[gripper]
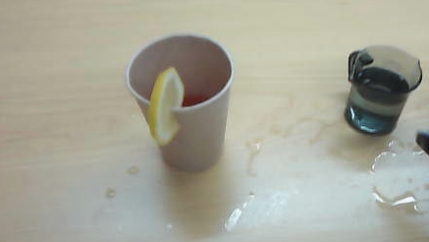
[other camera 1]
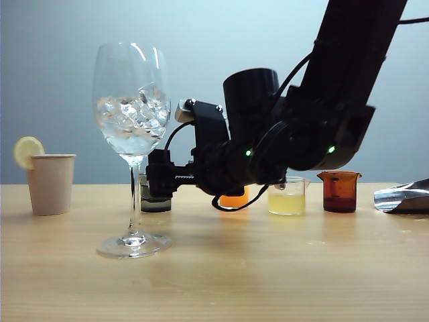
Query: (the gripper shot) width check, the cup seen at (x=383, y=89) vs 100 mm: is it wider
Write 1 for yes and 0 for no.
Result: 0
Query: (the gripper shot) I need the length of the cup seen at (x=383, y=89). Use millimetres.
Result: Roughly 81 mm at its longest.
